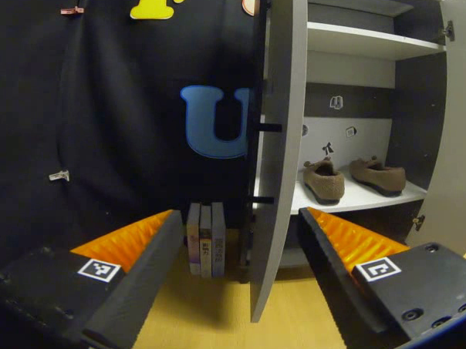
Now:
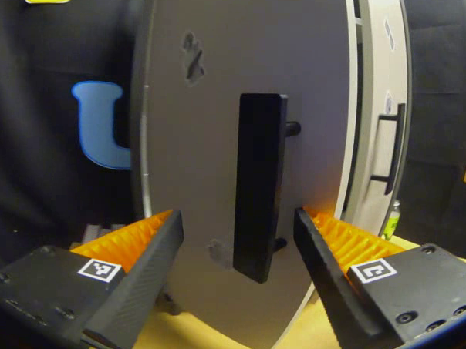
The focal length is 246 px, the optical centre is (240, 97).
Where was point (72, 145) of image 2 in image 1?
[177, 139]
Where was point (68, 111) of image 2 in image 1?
[175, 110]
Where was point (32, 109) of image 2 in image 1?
[142, 109]
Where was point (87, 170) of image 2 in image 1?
[188, 160]
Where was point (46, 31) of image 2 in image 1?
[153, 43]
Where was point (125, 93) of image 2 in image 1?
[227, 96]
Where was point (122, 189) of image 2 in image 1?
[217, 176]
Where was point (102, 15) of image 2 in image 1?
[201, 29]
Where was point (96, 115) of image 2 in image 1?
[201, 113]
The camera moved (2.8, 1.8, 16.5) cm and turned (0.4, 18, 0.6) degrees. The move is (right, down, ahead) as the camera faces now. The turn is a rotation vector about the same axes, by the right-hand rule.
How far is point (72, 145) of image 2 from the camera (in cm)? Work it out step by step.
Same point in image 1: (177, 139)
Lens distortion: too large to triangulate
Depth ≈ 68.2 cm
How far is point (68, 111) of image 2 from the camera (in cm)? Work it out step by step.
Same point in image 1: (175, 110)
Lens distortion: too large to triangulate
Depth ≈ 67.9 cm
